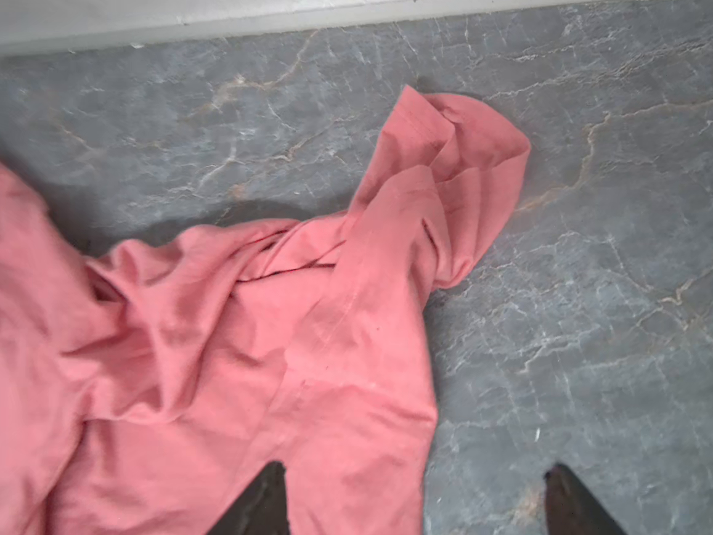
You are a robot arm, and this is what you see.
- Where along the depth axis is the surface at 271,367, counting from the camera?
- Roughly 12.0 inches.
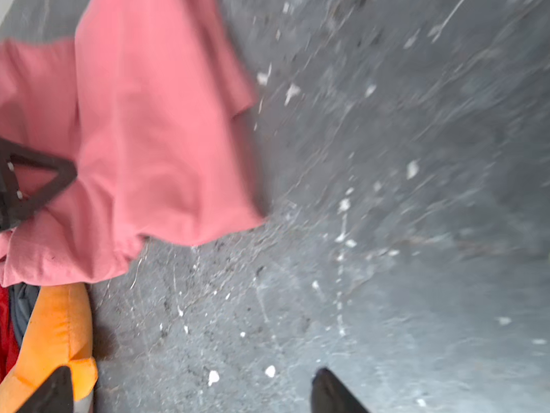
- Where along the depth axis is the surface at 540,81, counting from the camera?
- Roughly 6.7 inches.
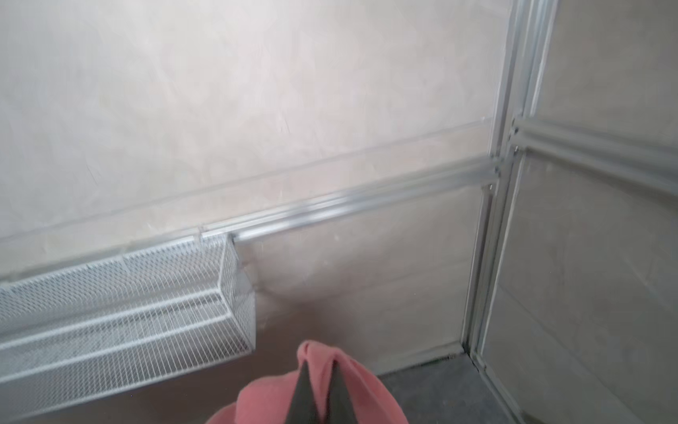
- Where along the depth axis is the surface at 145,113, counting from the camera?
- Roughly 12.1 inches.
